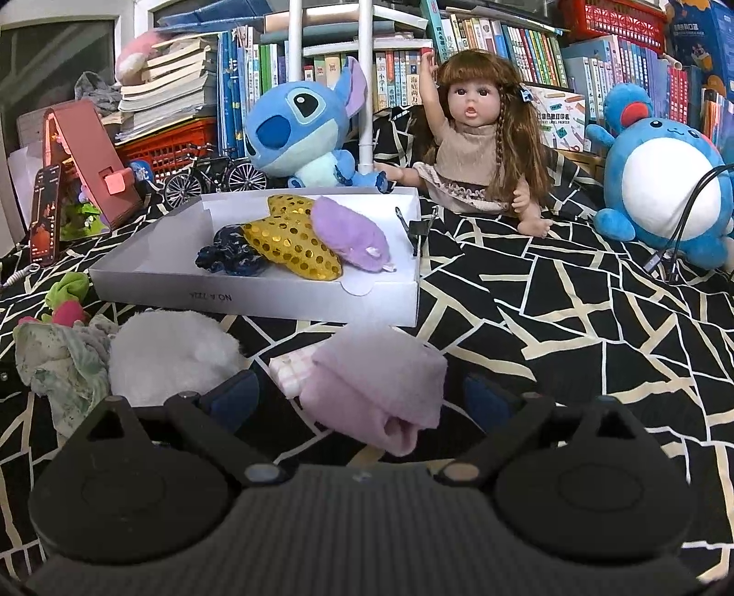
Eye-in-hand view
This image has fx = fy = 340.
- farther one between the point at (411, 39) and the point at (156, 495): the point at (411, 39)
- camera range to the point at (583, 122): 41 cm
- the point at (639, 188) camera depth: 30 cm
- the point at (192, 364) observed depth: 16 cm
